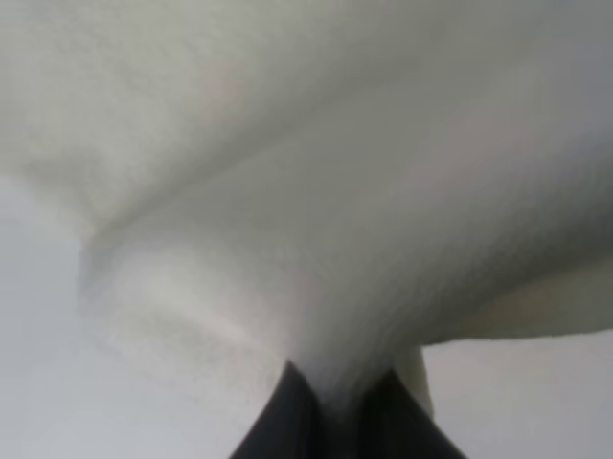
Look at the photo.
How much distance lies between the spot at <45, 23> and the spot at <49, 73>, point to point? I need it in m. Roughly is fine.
0.02 metres
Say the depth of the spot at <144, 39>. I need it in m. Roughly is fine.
0.22 metres
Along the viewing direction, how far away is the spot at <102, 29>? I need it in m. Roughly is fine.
0.22 metres
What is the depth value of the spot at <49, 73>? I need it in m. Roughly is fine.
0.22 metres
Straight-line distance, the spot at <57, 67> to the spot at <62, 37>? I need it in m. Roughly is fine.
0.01 metres
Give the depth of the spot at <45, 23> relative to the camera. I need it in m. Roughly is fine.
0.22 metres
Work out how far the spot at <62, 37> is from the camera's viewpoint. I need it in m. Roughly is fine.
0.22 metres
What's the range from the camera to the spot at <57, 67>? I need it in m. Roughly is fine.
0.22 metres
